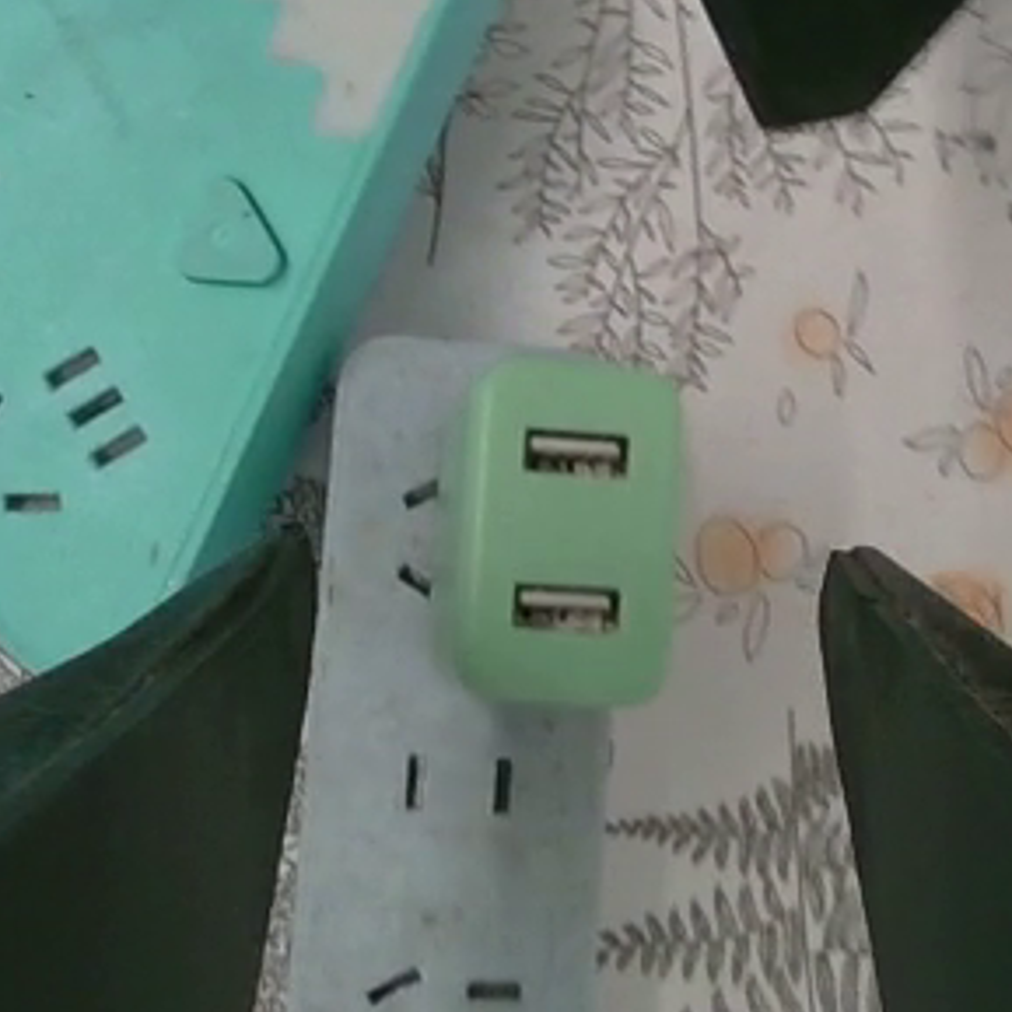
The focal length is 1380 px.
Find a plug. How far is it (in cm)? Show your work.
Pixel: (565, 534)
Endpoints: (543, 701), (572, 359)
Size in the image = √((572 − 543)² + (701 − 359)²) = 343 px
Real size ≈ 4.0 cm
Distance = focal length × real size ÷ size in the image = 1380 × 4.0 ÷ 343 = 16.1 cm
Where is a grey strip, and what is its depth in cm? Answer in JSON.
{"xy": [453, 908], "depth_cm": 19.6}
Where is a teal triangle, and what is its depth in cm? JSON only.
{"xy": [19, 89], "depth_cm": 18.9}
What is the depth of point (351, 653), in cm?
19.8
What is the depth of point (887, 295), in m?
0.249
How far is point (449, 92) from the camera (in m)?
0.210
